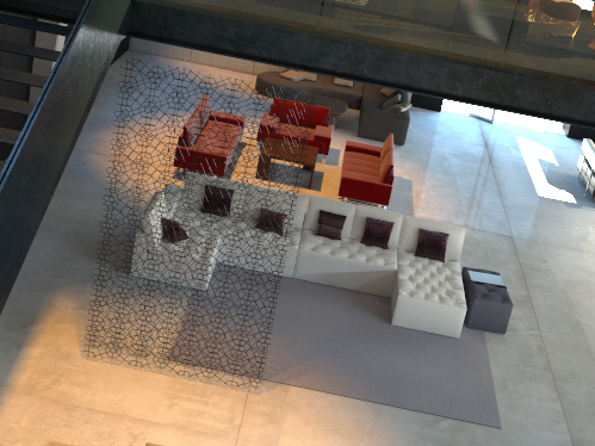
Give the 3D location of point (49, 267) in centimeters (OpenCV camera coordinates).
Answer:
(-301, 53, 1277)

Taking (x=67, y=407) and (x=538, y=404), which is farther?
(x=538, y=404)

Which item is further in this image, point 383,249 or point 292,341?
point 383,249

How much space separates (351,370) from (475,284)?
2.53m

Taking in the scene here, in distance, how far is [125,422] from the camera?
33.3ft

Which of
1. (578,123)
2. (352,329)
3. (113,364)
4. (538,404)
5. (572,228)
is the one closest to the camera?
(578,123)

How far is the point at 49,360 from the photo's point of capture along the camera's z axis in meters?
10.9

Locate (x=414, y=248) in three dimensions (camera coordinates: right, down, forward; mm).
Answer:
(1575, 337, 14159)

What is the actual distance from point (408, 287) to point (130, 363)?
12.3 feet

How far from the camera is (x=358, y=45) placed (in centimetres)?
956

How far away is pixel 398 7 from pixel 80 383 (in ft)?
25.1

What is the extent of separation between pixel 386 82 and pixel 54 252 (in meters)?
5.43

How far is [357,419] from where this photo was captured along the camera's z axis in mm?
10956

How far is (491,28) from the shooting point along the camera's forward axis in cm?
1404

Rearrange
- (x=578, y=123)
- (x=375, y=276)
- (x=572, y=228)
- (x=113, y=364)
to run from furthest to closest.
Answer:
(x=572, y=228) > (x=375, y=276) > (x=113, y=364) > (x=578, y=123)

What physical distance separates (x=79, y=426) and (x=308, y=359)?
291 cm

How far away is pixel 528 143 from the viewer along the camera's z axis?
21754mm

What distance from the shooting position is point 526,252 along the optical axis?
634 inches

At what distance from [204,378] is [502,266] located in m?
5.93

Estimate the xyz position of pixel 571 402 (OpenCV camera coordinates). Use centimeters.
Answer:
(312, 203, 1209)

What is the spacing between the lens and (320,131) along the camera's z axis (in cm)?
1816

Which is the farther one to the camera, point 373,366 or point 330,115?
point 330,115

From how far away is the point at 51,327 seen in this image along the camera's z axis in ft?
37.7
